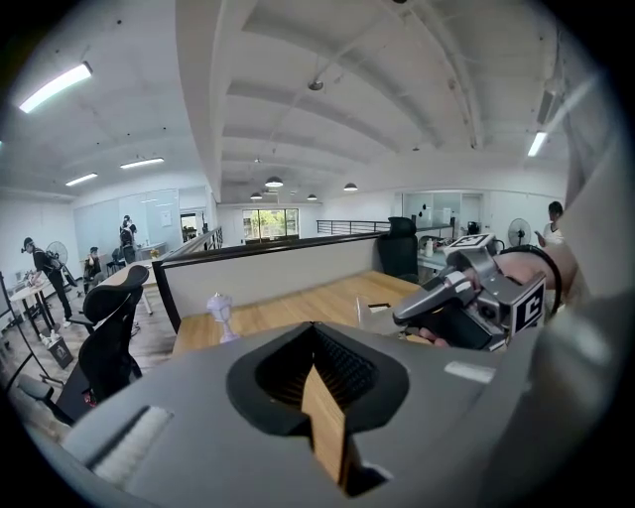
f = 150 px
the clip located at column 377, row 316 depth estimate - 8.0 inches
depth to the spot at column 326, row 297 - 29.2 inches
camera-to-spot at column 265, row 282 distance - 28.0 inches
the spot at column 398, row 128 camera depth - 128.2 inches
closer to camera (the spot at column 261, row 269 vs the spot at column 365, row 241) - the spot at column 261, row 269
the spot at column 424, row 237-the spot at column 405, row 289 closer to camera - the spot at column 405, row 289
